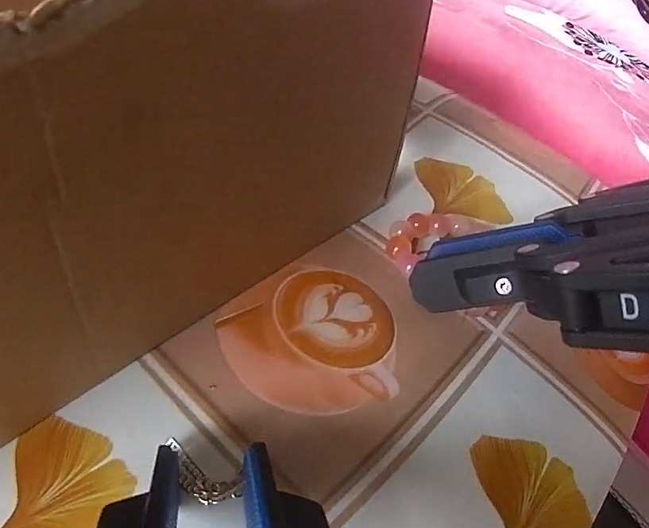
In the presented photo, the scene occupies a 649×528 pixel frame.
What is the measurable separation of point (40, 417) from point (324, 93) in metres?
0.125

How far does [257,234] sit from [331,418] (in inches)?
2.39

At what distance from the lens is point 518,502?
5.01 inches

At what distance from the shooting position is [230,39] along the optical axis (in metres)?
0.098

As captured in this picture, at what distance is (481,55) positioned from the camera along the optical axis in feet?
1.056

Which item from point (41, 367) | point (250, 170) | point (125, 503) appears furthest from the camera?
point (250, 170)

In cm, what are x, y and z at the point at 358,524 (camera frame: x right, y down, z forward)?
(1.2, 6.7, 11.6)

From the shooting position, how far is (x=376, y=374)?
152 millimetres

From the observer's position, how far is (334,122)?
14.9cm

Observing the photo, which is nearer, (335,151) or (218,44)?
(218,44)

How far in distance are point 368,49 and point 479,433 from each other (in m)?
0.120

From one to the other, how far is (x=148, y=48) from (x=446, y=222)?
15.4 cm

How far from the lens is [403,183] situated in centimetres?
22.5

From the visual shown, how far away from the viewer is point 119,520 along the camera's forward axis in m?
0.077

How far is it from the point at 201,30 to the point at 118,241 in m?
0.052

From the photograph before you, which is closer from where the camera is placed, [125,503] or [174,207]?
[125,503]

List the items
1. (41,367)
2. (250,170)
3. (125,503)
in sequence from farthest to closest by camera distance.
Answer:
(250,170)
(41,367)
(125,503)

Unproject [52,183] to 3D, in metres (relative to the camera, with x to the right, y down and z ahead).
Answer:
(-0.051, -0.017, 0.083)

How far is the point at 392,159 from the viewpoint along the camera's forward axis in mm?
197

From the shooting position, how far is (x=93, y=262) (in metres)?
0.105

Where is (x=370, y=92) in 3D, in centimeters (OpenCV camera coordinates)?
(1.7, -5.6, 15.4)

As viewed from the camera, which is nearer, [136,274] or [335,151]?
[136,274]

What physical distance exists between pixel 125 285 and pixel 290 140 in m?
0.061
